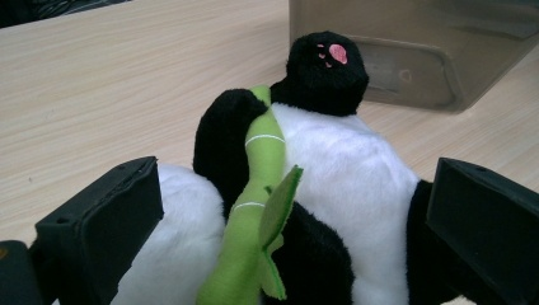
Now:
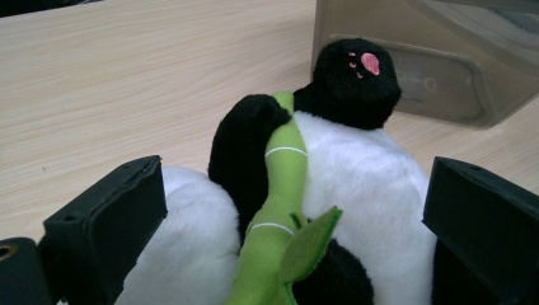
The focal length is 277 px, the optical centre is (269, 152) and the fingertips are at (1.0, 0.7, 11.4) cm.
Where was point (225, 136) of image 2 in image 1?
[207, 130]
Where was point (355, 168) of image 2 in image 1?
[329, 150]
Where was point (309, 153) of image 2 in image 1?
[286, 139]
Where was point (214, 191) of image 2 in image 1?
[199, 181]
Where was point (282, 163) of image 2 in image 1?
[261, 149]
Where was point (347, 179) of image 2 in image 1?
[322, 160]
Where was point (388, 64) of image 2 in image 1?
[355, 53]
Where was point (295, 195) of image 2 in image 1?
[274, 177]
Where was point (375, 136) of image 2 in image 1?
[349, 122]
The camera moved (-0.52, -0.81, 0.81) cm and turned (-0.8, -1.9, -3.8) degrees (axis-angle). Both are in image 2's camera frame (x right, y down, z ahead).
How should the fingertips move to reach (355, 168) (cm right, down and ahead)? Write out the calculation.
Match in image 1: (329, 150)
Lens distortion: small
Corrected for the turn = (329, 150) rotated by (0.8, 1.9, 3.8) degrees = (339, 150)
Disparity in y = 150 - 168 = -18 px
Pixels from centre = 150 - 152 = -2 px
Depth = (focal length * move down - pixels from centre * move ahead) / disparity = (277 * (-0.81) - (-2) * 0.81) / (-18) = (-224.37 - (-1.62)) / (-18) = -222.75 / (-18) = 12.4 cm
Right of the camera = (x - centre x) * depth / focal length = (355 - 269) * 12.4 / 277 = 3.8 cm
Down from the camera = (y - centre y) * depth / focal length = (168 - 152) * 12.4 / 277 = 0.7 cm
From the fingertips = (right, down, depth) - fingertips = (3.8, 0.7, 12.4) - (1.0, 0.7, 11.4) = (2.8, 0.0, 1.0) cm
Between the fingers? maybe
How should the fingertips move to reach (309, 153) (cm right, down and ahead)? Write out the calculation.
Match in image 1: (286, 139)
Lens distortion: small
Corrected for the turn = (286, 139) rotated by (0.8, 1.9, 3.8) degrees = (296, 137)
Disparity in y = 137 - 153 = -16 px
Pixels from centre = 137 - 152 = -15 px
Depth = (focal length * move down - pixels from centre * move ahead) / disparity = (277 * (-0.81) - (-15) * 0.81) / (-16) = (-224.37 - (-12.15)) / (-16) = -212.22 / (-16) = 13.3 cm
Right of the camera = (x - centre x) * depth / focal length = (309 - 269) * 13.3 / 277 = 1.9 cm
Down from the camera = (y - centre y) * depth / focal length = (153 - 152) * 13.3 / 277 = 0.0 cm
From the fingertips = (right, down, depth) - fingertips = (1.9, 0.0, 13.3) - (1.0, 0.7, 11.4) = (0.9, -0.7, 1.9) cm
Between the fingers? no
